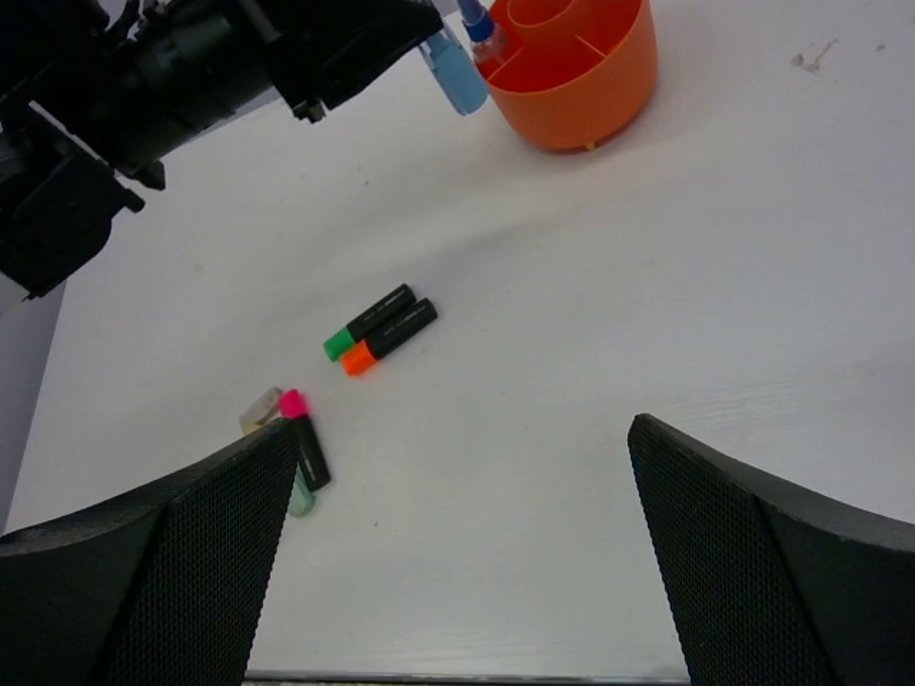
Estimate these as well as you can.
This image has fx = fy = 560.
Prompt: Suppose the lens is sharp at the distance of the pink cap at pixel [290, 403]. Is the translucent blue eraser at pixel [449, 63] blurry from being behind the focus or in front of the focus? Format: JSON
Response: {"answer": "in front of the focus"}

Prompt: With y measured downward from the top of the image, whose center has the higher y number, the translucent blue eraser or the pink cap at pixel [290, 403]? Format: JSON
Response: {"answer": "the pink cap"}

Prompt: If an outpainting tool extended the scene outward past the translucent blue eraser, away from the pink cap at pixel [290, 403], which border would grow, right or left? Format: JSON
Response: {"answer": "right"}

Prompt: Which way does the pink cap at pixel [290, 403] slide in the picture if it's pulled toward the translucent blue eraser, left or right? Format: JSON
Response: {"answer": "right"}

Prompt: Reading the photo as a north-up map, which of the pink cap at pixel [290, 403] or the translucent blue eraser would you reach first when walking in from its northern edge? Format: JSON
Response: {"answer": "the translucent blue eraser"}

